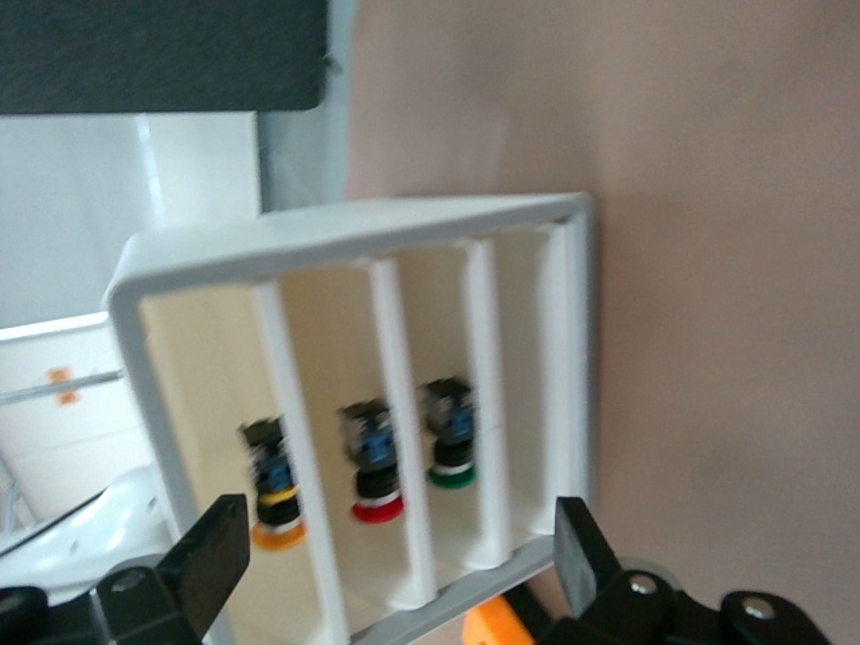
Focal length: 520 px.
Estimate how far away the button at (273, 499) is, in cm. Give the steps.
Actual size ~ 8.6 cm
Opposite edges: (264, 418), (280, 552)
Size in pixels = sqrt((280 - 264)**2 + (552 - 418)**2) = 135 px
Distance = focal length * actual size / size in pixels = 520 * 8.6 / 135 = 33.1 cm
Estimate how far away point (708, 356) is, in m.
0.306
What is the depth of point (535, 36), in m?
0.374
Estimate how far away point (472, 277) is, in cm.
33.3
